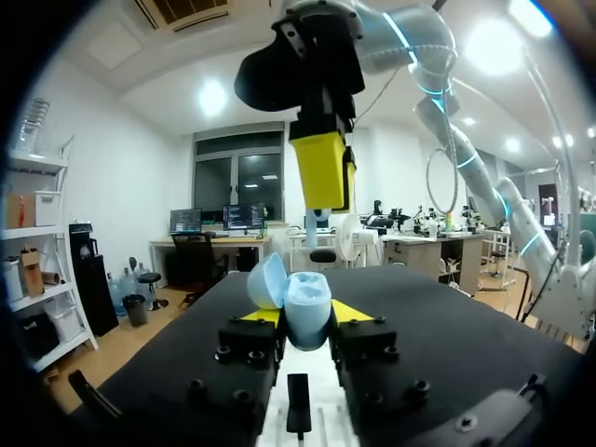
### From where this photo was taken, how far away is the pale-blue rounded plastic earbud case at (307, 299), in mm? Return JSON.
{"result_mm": 95}

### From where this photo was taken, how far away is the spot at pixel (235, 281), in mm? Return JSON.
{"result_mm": 597}

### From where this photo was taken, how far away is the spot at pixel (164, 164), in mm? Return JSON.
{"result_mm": 2213}

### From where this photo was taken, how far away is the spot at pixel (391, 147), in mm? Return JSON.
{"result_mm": 2650}

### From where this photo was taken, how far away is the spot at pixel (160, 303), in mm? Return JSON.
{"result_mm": 1612}

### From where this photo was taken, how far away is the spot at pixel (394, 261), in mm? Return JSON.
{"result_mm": 1650}

